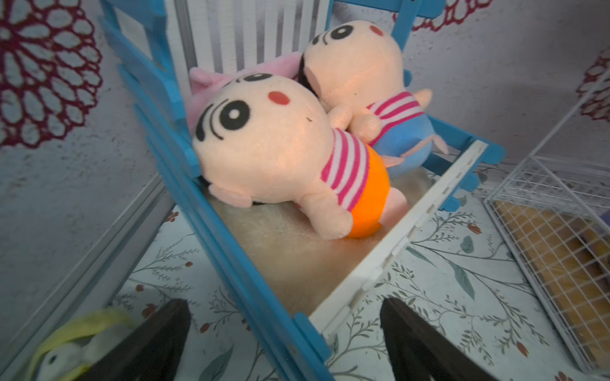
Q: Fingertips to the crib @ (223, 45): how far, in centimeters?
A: My estimate: 26.0 centimeters.
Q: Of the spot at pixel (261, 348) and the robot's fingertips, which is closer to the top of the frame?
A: The robot's fingertips are closer to the top edge than the spot at pixel (261, 348).
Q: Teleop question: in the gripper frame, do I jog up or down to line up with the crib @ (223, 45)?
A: It's up in the gripper's frame.
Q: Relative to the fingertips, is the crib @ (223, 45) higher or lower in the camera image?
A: In the camera image, the crib @ (223, 45) appears higher than the fingertips.
